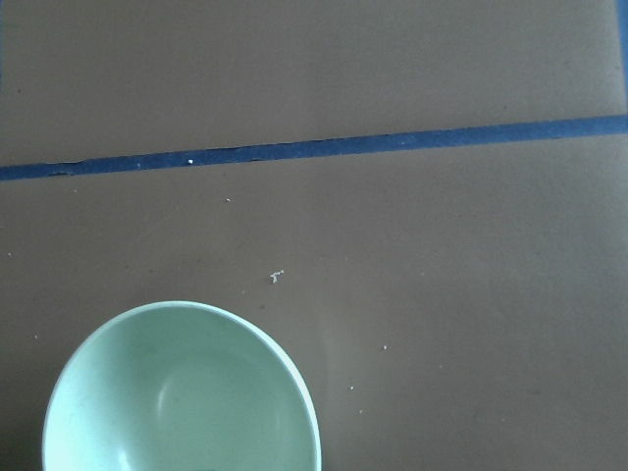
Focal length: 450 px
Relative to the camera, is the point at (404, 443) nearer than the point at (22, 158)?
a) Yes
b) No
a) Yes
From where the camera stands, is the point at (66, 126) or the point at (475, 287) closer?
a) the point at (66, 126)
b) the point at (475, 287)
b) the point at (475, 287)
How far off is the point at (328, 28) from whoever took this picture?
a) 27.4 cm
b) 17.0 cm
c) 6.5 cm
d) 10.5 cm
a) 27.4 cm
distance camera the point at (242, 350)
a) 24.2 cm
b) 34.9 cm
a) 24.2 cm
